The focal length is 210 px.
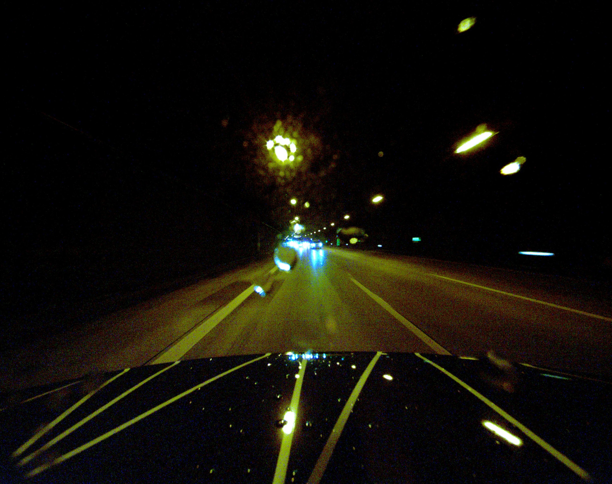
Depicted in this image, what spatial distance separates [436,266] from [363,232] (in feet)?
85.7

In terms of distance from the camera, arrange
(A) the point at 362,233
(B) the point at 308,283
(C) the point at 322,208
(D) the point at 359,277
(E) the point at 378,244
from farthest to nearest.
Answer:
1. (A) the point at 362,233
2. (E) the point at 378,244
3. (C) the point at 322,208
4. (D) the point at 359,277
5. (B) the point at 308,283

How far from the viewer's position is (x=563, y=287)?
6.56m

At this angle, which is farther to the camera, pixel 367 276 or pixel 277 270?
pixel 277 270

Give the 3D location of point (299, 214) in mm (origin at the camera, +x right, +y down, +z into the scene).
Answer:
(-1152, -4172, 30317)

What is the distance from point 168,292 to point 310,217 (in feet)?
84.3

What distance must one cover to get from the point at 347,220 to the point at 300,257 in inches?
610

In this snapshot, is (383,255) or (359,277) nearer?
(359,277)

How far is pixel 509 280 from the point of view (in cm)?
776

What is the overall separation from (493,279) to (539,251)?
383 cm

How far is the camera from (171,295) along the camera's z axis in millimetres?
7262

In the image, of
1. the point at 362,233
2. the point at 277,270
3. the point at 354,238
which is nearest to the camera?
the point at 277,270

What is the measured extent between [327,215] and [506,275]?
76.1 feet

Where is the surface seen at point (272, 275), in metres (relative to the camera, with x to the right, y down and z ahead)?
(-1.75, 1.57, 10.82)

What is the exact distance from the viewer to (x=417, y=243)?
20.3 metres

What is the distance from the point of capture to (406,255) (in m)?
20.1

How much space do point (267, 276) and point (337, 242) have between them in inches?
2055

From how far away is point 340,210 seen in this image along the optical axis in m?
28.1

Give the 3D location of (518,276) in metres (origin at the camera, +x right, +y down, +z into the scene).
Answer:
(8.36, 1.27, 8.50)

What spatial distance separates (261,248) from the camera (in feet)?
90.9

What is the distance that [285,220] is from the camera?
34.7 m

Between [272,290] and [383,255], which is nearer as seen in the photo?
[272,290]

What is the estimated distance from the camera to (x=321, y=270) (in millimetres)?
11917
